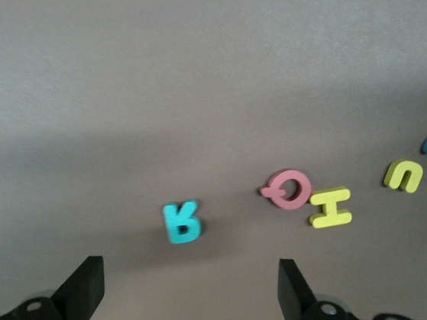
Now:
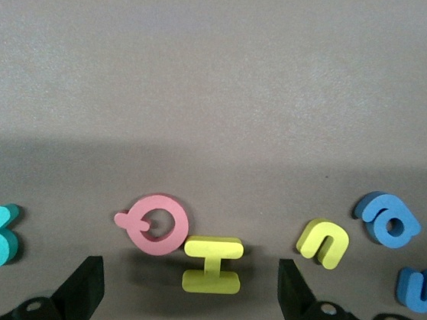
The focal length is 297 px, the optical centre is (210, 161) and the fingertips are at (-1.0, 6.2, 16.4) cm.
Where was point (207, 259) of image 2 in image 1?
[327, 204]
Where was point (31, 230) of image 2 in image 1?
[208, 212]
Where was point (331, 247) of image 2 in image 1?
[411, 177]
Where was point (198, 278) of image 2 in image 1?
[322, 218]
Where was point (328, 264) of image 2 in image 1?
[410, 189]
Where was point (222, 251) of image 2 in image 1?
[336, 197]
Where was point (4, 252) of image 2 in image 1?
[196, 229]
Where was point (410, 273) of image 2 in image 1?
out of view
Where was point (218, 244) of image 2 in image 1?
[332, 193]
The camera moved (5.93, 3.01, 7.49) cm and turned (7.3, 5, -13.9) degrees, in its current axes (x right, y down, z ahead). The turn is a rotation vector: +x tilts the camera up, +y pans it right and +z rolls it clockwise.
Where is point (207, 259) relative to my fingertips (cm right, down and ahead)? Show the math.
In image 1: (327, 204)
Lens distortion: small
Without the rotation = (327, 204) rotated by (-7.3, -5, 13.9) degrees = (283, 266)
Parallax in x = 283 - 207 = 76 px
Pixels from centre = 283 - 210 = 73 px
Depth = (focal length * move right - pixels from centre * move ahead) / parallax = (297 * 5.93 - 73 * 7.49) / 76 = (1761.21 - 546.77) / 76 = 1214.44 / 76 = 16.0 cm
Right of the camera = (x - centre x) * depth / focal length = (207 - 210) * 16.0 / 297 = -0.2 cm
Down from the camera = (y - centre y) * depth / focal length = (259 - 161) * 16.0 / 297 = 5.3 cm
From the fingertips = (right, down, depth) - fingertips = (-0.2, 5.3, 16.0) - (-1.0, 6.2, 16.4) = (0.8, -0.9, -0.4) cm
Between the fingers? yes
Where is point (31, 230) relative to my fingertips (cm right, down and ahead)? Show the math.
In image 1: (208, 212)
Lens distortion: small
Without the rotation = (208, 212) rotated by (-7.3, -5, 13.9) degrees = (164, 247)
Parallax in x = 164 - 31 = 133 px
Pixels from centre = 164 - 210 = -46 px
Depth = (focal length * move right - pixels from centre * move ahead) / parallax = (297 * 5.93 - (-46) * 7.49) / 133 = (1761.21 - (-344.54)) / 133 = 2105.75 / 133 = 15.8 cm
Right of the camera = (x - centre x) * depth / focal length = (31 - 210) * 15.8 / 297 = -9.5 cm
Down from the camera = (y - centre y) * depth / focal length = (230 - 161) * 15.8 / 297 = 3.7 cm
From the fingertips = (right, down, depth) - fingertips = (-9.5, 3.7, 15.8) - (-1.0, 6.2, 16.4) = (-8.5, -2.5, -0.6) cm
Between the fingers? no
